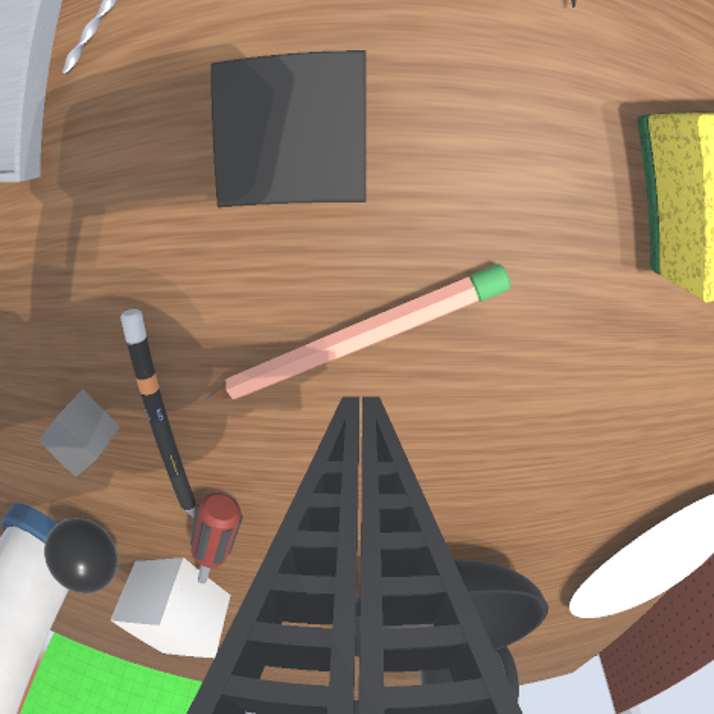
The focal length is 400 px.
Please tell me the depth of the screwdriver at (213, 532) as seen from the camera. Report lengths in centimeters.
around 17.9 centimeters
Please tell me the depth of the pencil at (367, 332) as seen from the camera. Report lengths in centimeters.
around 13.8 centimeters
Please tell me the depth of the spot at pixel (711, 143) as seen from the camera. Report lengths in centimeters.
around 7.4 centimeters
